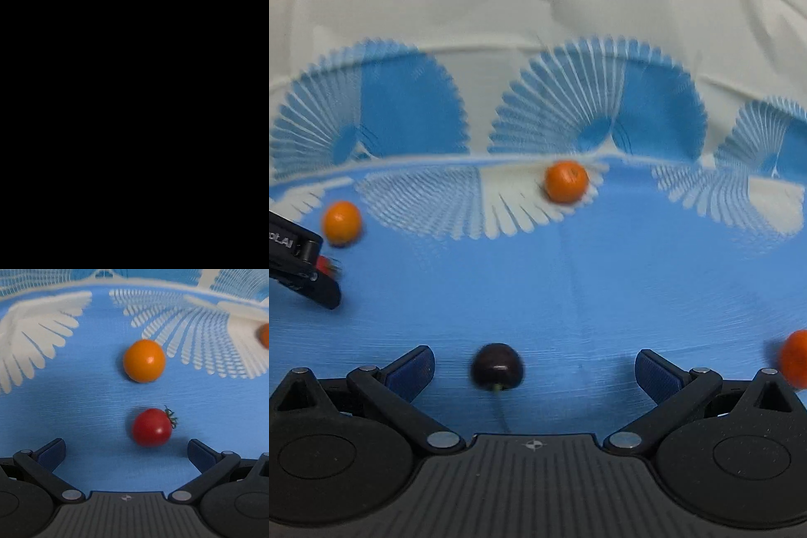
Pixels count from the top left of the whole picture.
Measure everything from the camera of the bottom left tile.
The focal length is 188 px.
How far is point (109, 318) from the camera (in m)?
0.192
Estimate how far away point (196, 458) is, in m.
0.126
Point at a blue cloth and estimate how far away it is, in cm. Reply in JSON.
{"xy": [57, 403], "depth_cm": 16.0}
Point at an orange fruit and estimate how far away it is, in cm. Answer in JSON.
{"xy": [144, 361], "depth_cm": 15.2}
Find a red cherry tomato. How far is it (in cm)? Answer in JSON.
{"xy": [151, 427], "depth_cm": 13.9}
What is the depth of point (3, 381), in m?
0.162
